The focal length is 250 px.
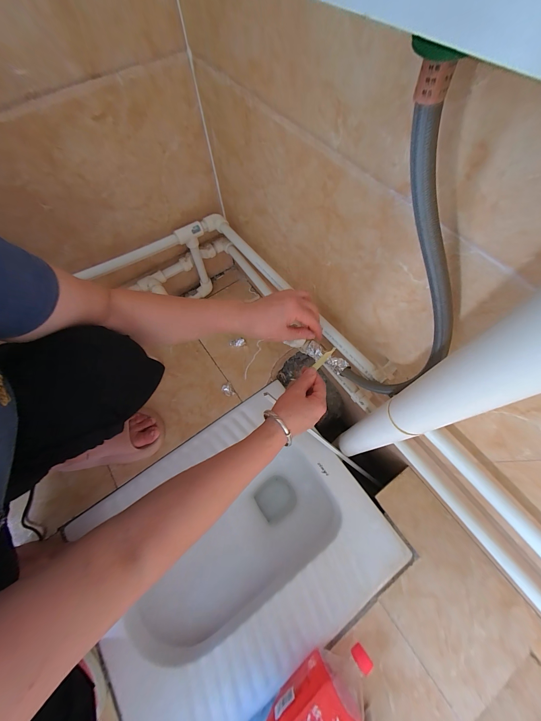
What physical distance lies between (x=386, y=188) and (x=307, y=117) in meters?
0.12

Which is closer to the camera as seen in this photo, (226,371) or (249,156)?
(249,156)

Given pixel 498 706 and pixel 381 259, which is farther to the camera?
pixel 498 706

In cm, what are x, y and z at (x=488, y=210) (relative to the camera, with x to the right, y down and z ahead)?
(15.6, -10.7, 18.2)

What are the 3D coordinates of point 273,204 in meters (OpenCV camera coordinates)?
(0.005, -0.251, 0.408)

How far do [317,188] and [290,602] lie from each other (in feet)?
2.09

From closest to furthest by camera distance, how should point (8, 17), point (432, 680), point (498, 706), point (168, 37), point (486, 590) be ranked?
point (8, 17)
point (168, 37)
point (432, 680)
point (486, 590)
point (498, 706)

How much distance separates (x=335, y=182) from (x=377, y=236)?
0.08 meters

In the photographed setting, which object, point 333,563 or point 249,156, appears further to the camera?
point 333,563

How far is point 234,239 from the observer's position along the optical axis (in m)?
0.53

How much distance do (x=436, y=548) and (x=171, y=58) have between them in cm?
90.7

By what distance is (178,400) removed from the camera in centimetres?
58.8

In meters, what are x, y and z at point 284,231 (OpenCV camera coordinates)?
(0.023, -0.214, 0.423)

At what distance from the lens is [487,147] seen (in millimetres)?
163

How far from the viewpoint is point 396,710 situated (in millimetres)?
385

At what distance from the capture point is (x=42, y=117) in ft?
1.14

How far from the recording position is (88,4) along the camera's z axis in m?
0.31

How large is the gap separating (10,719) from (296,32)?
0.54m

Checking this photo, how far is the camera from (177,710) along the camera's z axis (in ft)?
1.27

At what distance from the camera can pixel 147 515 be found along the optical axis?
262 mm

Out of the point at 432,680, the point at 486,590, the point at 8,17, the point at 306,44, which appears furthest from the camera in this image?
the point at 486,590

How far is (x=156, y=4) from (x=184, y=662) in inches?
37.98

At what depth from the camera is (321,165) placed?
278 millimetres
